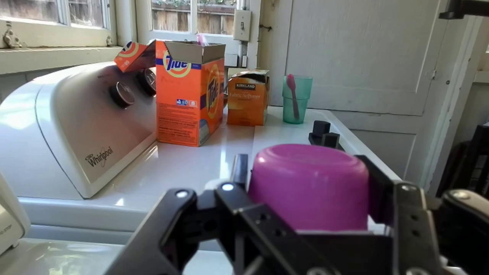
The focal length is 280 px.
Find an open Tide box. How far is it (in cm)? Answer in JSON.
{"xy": [178, 110], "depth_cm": 60.3}
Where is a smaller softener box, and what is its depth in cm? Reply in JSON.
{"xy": [246, 105], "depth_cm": 78.7}
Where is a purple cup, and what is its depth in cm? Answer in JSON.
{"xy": [307, 199], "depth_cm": 11.9}
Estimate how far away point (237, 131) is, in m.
0.754
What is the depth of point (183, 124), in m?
0.611
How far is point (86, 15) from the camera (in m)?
0.983
